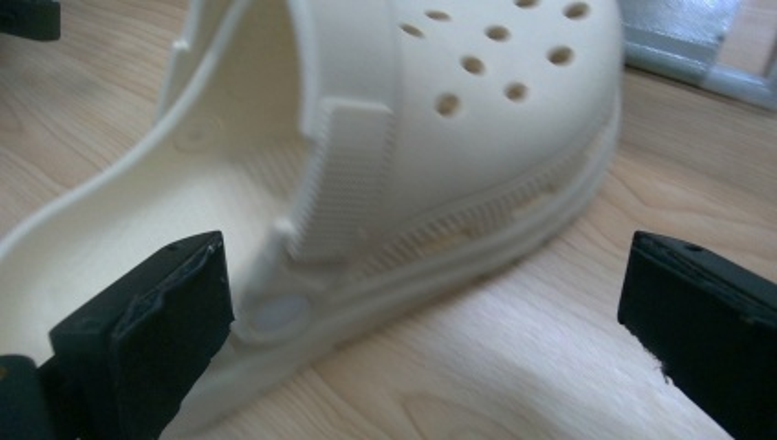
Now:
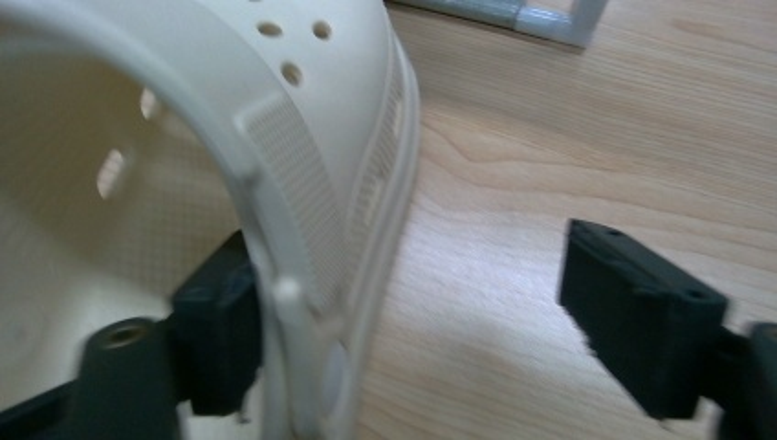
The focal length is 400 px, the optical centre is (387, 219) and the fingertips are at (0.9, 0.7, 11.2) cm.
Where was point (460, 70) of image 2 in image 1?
[638, 119]
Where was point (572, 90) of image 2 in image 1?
[761, 152]
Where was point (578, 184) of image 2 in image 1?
[769, 247]
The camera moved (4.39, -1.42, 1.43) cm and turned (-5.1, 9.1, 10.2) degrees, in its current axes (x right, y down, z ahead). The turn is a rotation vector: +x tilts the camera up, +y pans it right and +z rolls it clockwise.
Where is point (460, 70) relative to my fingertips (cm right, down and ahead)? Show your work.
In image 1: (638, 119)
Lens distortion: small
Without the rotation = (638, 119) rotated by (5.1, -9.1, -10.2) degrees = (540, 54)
Disparity in x = 540 - 460 = 80 px
Pixels from centre = 540 - 387 = 153 px
Depth = (focal length · move right - pixels from centre · move ahead) / disparity = (400 · 4.39 - 153 · 1.43) / 80 = (1756 - 218.79) / 80 = 1537.21 / 80 = 19.2 cm
Right of the camera = (x - centre x) · depth / focal length = (460 - 387) · 19.2 / 400 = 3.5 cm
Down from the camera = (y - centre y) · depth / focal length = (70 - 219) · 19.2 / 400 = -7.2 cm
Offset = (right, down, depth) - fingertips = (3.5, -7.2, 19.2) - (0.9, 0.7, 11.2) = (2.6, -7.9, 8.0) cm
Between the fingers? no
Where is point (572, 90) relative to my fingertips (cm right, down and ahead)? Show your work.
In image 1: (761, 152)
Lens distortion: small
Without the rotation = (761, 152) rotated by (5.1, -9.1, -10.2) degrees = (646, 71)
Disparity in x = 646 - 572 = 74 px
Pixels from centre = 646 - 387 = 259 px
Depth = (focal length · move right - pixels from centre · move ahead) / disparity = (400 · 4.39 - 259 · 1.43) / 74 = (1756 - 370.37) / 74 = 1385.63 / 74 = 18.7 cm
Right of the camera = (x - centre x) · depth / focal length = (572 - 387) · 18.7 / 400 = 8.6 cm
Down from the camera = (y - centre y) · depth / focal length = (90 - 219) · 18.7 / 400 = -6.0 cm
Offset = (right, down, depth) - fingertips = (8.6, -6.0, 18.7) - (0.9, 0.7, 11.2) = (7.7, -6.7, 7.5) cm
Between the fingers? no
